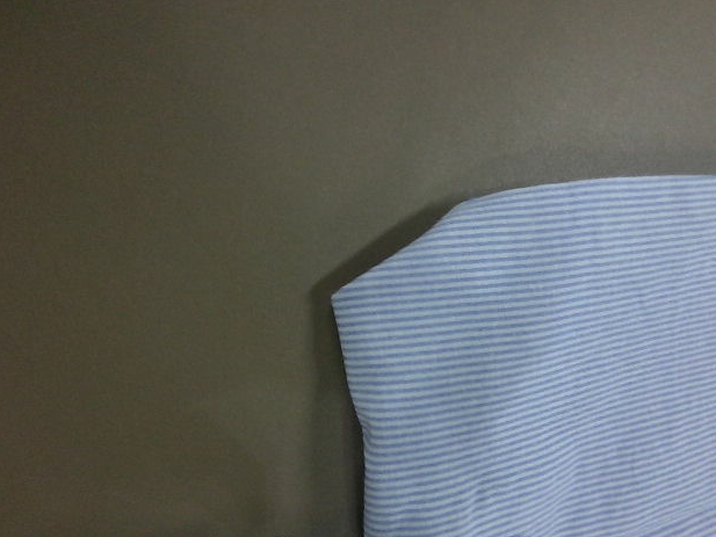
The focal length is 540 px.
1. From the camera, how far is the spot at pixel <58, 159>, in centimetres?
14.0
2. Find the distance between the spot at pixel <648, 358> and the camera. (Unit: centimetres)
19.6
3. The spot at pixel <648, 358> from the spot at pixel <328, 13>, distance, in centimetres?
16.2
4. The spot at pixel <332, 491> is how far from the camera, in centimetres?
17.0
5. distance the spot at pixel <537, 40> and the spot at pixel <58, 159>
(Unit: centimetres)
15.6
